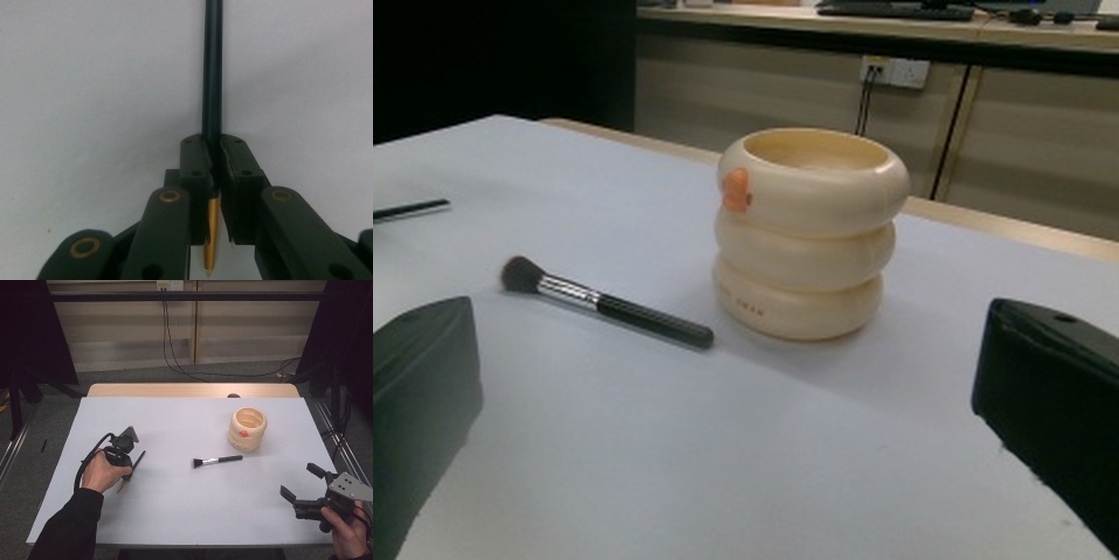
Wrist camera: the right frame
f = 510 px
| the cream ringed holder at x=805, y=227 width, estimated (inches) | 3.7 |
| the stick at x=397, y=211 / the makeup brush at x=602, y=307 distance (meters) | 0.236 |
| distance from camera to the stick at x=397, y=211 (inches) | 16.5 |
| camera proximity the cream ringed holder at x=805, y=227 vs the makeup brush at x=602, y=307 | cream ringed holder |
